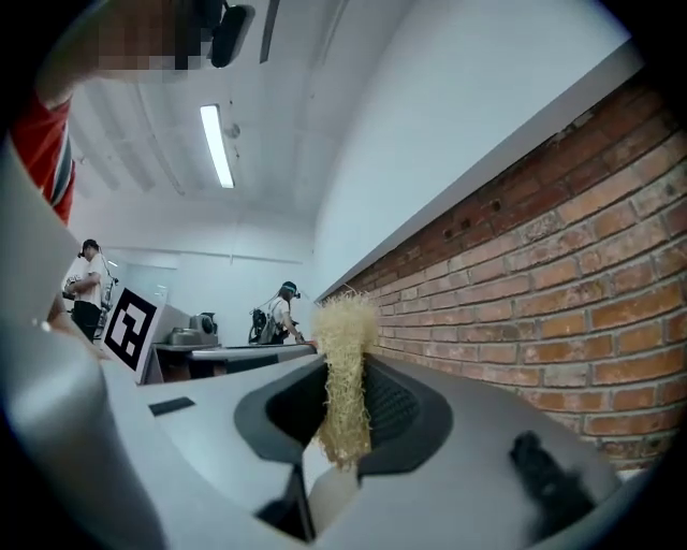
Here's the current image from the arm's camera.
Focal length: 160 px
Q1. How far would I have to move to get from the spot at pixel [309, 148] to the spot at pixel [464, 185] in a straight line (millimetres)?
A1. Around 2147 mm, point to point.

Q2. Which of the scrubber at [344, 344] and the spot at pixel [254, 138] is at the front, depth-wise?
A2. The scrubber at [344, 344] is in front.

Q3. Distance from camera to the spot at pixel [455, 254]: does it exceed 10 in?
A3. Yep.

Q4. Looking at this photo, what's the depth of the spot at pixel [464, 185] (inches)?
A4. I'd say 15 in.

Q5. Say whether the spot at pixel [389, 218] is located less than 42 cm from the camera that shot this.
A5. Nope.

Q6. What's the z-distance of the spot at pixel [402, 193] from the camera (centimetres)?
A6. Roughly 59 cm from the viewpoint.

